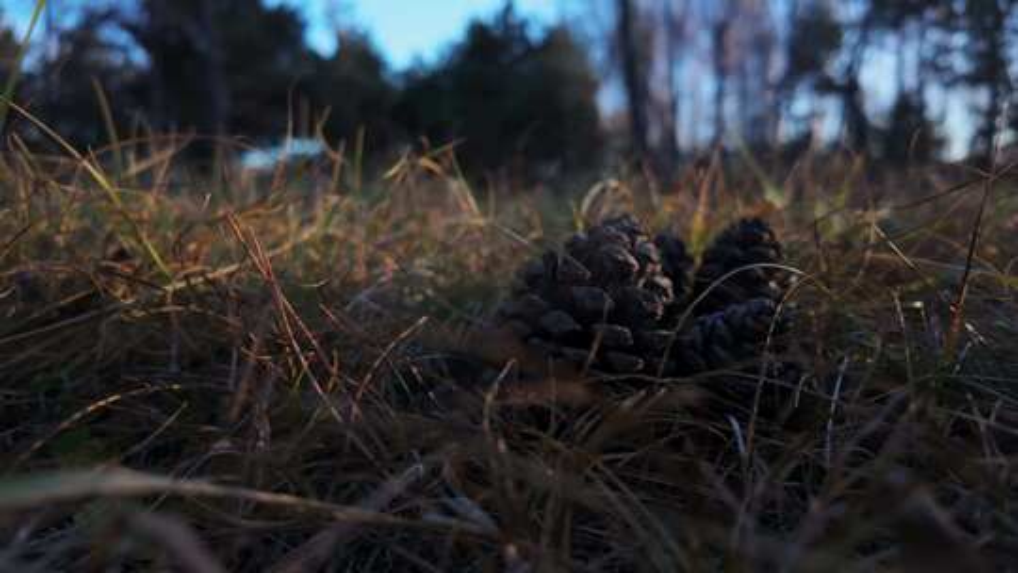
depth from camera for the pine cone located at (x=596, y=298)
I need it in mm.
Roughly 275 millimetres.
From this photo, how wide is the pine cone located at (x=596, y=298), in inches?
Roughly 2.0 inches.
